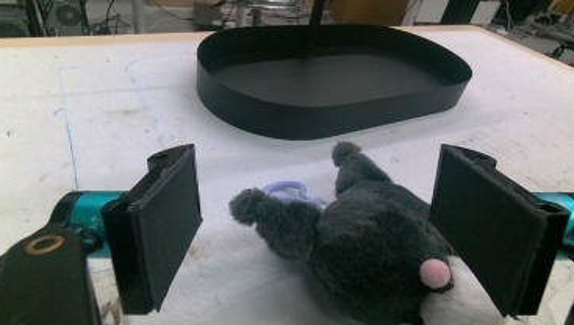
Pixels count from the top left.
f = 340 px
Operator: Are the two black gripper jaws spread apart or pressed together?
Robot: The two jaws are spread apart.
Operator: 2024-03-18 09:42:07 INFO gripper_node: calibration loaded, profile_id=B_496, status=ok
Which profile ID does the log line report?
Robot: B_496
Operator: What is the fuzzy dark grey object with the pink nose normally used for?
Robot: It is a soft toy, normally used for playing with or cuddling.
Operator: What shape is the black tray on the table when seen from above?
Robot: An elongated oval with rounded ends
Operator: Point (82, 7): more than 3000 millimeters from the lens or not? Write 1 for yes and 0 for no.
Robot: 0
